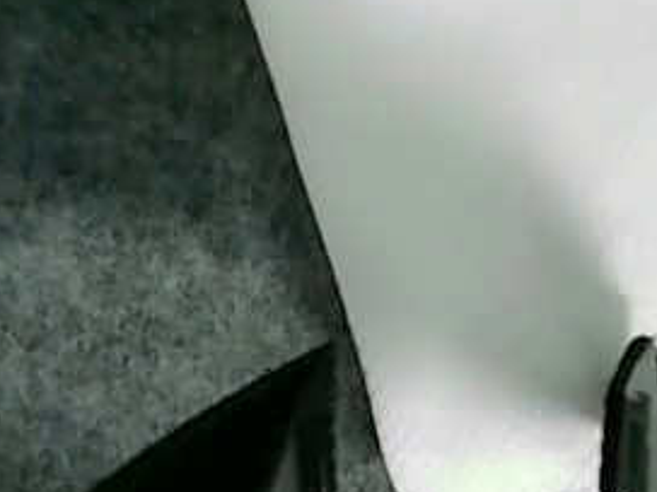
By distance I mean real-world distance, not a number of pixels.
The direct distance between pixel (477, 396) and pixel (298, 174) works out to four centimetres.
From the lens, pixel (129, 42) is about thirteen centimetres away.
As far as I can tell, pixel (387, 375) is fourteen centimetres from the camera.
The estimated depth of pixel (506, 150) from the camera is thirteen centimetres.
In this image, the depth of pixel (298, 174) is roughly fourteen centimetres.
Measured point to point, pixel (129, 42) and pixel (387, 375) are five centimetres apart.
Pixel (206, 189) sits fourteen centimetres from the camera.
